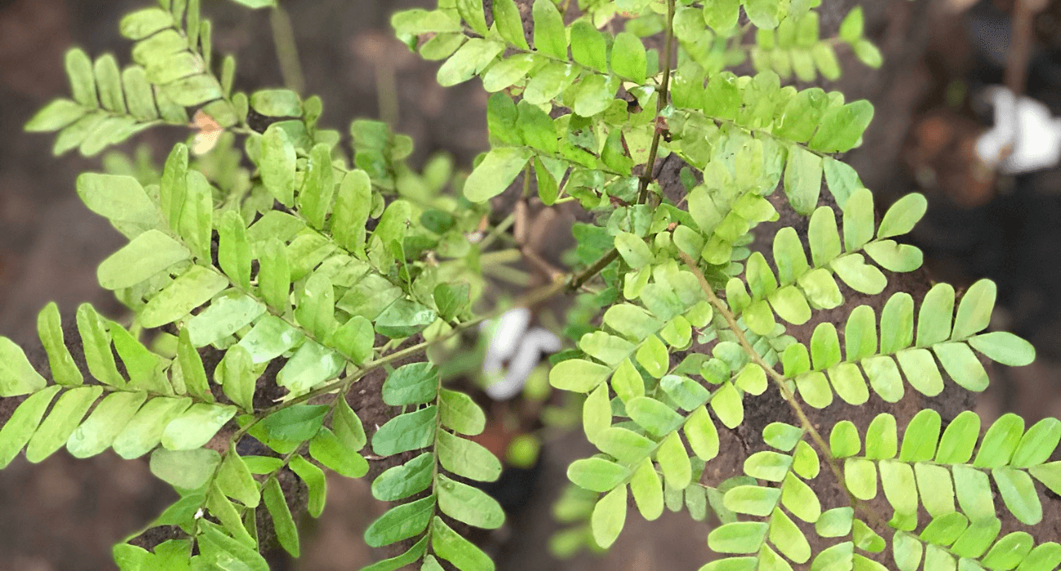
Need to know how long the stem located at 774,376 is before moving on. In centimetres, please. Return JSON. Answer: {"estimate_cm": 6.5}
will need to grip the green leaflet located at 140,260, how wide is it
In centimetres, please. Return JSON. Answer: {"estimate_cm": 0.7}
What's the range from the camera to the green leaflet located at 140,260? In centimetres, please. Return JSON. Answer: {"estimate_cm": 15.3}
